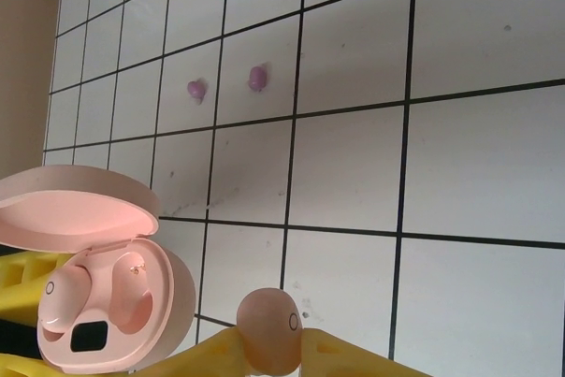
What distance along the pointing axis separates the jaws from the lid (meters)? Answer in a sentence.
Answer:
The lid lies ahead of the gripper tips, along the gripper axis, by 0.035 meters.
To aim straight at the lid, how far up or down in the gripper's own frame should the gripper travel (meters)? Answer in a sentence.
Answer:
Looking through the wrist camera, the vertical separation between the gripper's forward line and the lid is 0.023 meters up.
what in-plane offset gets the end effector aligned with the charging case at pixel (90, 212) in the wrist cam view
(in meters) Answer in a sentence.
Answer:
In the wrist camera view, aligning the jaws with the charging case takes a move of 0.059 meters left and 0.020 meters up.
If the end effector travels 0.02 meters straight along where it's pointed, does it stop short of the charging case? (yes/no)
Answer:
yes
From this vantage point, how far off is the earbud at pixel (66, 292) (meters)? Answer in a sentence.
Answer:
From where the picture was taken, the earbud at pixel (66, 292) is about 0.115 meters away.
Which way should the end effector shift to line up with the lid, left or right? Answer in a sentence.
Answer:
To center on the lid, the arm must translate left.
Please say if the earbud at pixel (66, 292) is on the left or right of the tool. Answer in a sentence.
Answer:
The earbud at pixel (66, 292) lies to the gripper's left.
